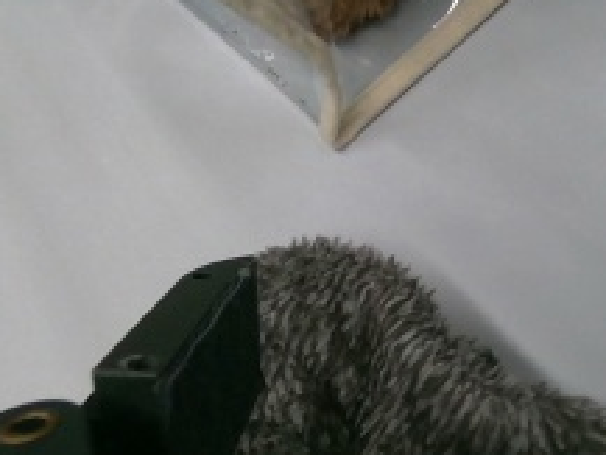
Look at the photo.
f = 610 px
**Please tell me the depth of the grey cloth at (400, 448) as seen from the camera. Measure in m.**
It's roughly 0.137 meters from the lens.

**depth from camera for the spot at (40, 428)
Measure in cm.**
Close to 6.9 centimeters.

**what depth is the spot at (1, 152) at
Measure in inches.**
Roughly 11.4 inches.

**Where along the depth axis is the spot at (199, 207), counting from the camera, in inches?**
8.9 inches from the camera.

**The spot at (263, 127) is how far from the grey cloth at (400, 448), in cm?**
Approximately 13.5 centimeters.

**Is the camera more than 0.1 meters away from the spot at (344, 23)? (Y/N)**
Y

